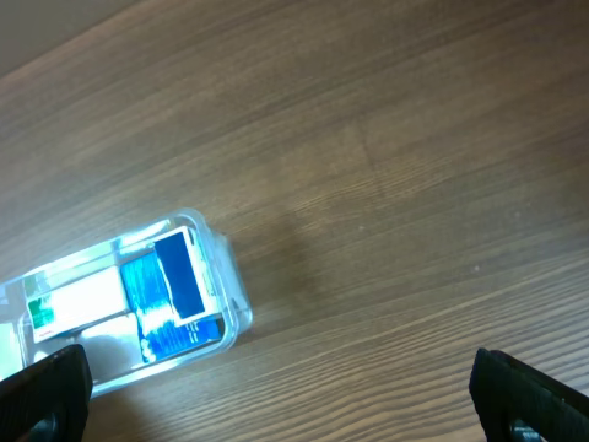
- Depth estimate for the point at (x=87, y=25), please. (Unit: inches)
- 21.1in.
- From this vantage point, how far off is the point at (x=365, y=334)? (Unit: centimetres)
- 40.7cm.
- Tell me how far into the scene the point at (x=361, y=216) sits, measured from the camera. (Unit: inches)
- 16.8in.
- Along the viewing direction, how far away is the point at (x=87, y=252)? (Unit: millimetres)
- 482mm.
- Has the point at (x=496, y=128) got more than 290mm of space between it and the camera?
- Yes.
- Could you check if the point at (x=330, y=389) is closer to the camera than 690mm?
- Yes.
